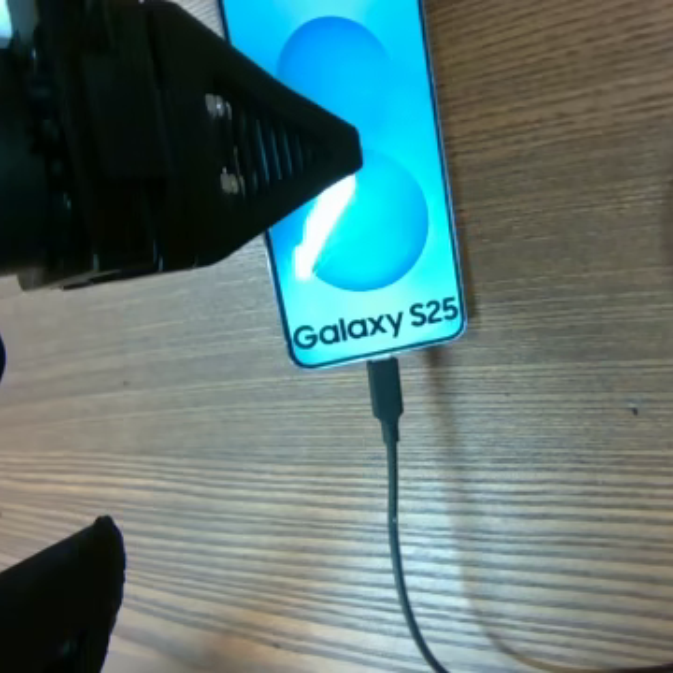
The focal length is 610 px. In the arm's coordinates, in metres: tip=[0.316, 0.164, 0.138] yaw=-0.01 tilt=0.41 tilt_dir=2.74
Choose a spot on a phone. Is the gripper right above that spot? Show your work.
Phone: at (361, 251)
Going straight down, the gripper lands at: (567, 327)
Offset right in the picture ≈ -0.069 m
Offset up in the picture ≈ 0.028 m
Picture right, in the arm's axes = (cos(yaw), sin(yaw)) = (cos(-0.01), sin(-0.01)) = (1.000, -0.010)
Picture up, in the arm's axes = (-sin(yaw), cos(yaw)) = (0.010, 1.000)
Move = offset right * picture right + offset up * picture up = -0.069 * (1.000, -0.010) + 0.028 * (0.010, 1.000) = (-0.069, 0.029) m
New position = tip + move = (0.316, 0.164) + (-0.069, 0.029) = (0.247, 0.193) m
Length of the move = sqrt((-0.069)^2 + 0.029^2) = 0.075 m
Lined up (within 0.02 m)? 0.075 >= 0.02, so no
